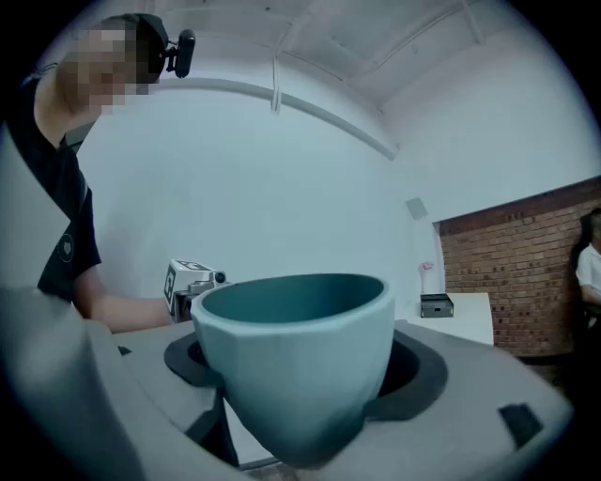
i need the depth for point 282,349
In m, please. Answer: That's 0.040 m.
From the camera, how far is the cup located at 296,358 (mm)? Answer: Roughly 40 mm.
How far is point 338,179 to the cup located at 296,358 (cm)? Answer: ~82.3 cm
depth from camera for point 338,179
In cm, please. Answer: It's 73.7 cm away.
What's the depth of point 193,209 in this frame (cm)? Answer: About 41.4 cm.
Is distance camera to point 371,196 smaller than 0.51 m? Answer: No
